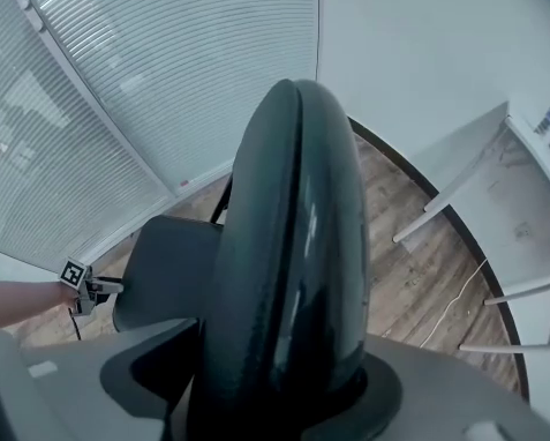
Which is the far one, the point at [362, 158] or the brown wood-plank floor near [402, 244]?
point at [362, 158]
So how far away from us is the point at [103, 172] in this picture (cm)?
60.0
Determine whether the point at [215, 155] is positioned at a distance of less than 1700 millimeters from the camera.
Yes
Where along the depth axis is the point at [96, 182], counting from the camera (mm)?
602
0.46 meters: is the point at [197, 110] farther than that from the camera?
Yes
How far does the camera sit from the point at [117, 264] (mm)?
840
